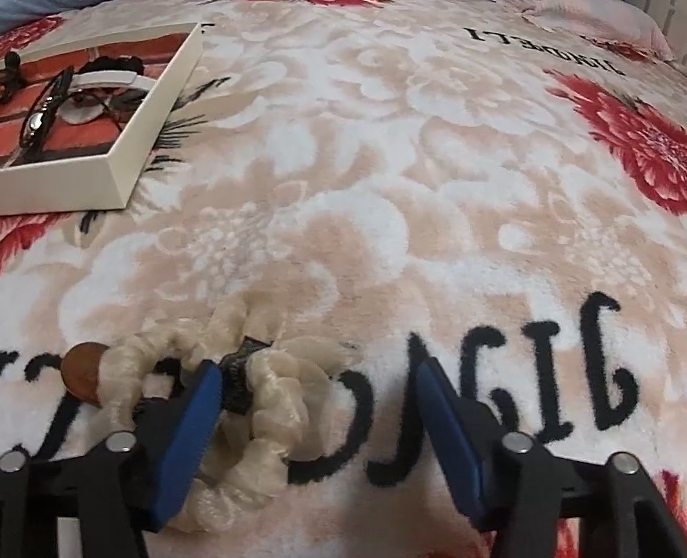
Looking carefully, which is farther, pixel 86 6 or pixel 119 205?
pixel 86 6

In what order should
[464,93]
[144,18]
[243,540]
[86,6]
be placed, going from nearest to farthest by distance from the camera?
[243,540] < [464,93] < [144,18] < [86,6]

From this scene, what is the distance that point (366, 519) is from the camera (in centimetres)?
10.0

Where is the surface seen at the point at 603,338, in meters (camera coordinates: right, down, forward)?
(0.114, 0.027, 0.145)

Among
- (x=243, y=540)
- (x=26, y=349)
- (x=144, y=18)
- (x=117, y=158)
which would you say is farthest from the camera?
(x=144, y=18)

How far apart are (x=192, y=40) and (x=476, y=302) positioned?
306mm

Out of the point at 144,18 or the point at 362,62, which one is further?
the point at 144,18

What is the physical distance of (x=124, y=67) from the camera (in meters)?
0.28

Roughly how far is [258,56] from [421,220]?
241mm

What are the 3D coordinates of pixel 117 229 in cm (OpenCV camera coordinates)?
(-11.3, -2.4, 17.5)

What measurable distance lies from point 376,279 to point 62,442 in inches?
5.38

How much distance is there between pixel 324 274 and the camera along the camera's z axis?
0.515 feet

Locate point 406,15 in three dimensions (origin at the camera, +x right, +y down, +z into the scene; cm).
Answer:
(8.8, -34.3, 43.6)

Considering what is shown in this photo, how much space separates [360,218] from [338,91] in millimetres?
136

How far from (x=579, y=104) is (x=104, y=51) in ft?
1.57

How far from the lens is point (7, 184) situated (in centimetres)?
15.4

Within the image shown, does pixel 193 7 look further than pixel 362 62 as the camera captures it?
Yes

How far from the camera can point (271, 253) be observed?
16.4 cm

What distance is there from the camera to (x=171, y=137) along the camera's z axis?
0.744ft

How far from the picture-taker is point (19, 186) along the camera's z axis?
0.513 feet

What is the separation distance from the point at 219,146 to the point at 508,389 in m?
0.20

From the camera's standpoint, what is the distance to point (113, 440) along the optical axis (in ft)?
0.23

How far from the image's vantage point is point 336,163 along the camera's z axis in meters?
0.20
